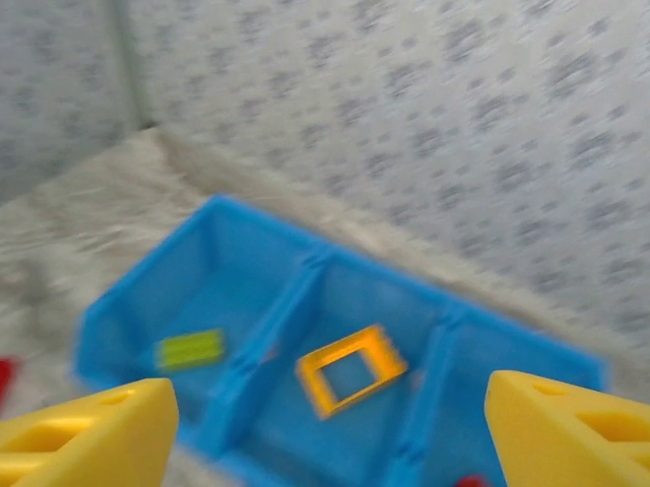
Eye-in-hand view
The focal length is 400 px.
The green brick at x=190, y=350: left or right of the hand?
Left.
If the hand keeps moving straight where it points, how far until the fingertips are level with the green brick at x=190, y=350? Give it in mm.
~274 mm.
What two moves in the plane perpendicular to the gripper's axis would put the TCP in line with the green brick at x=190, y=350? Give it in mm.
Left by 149 mm / down by 219 mm.
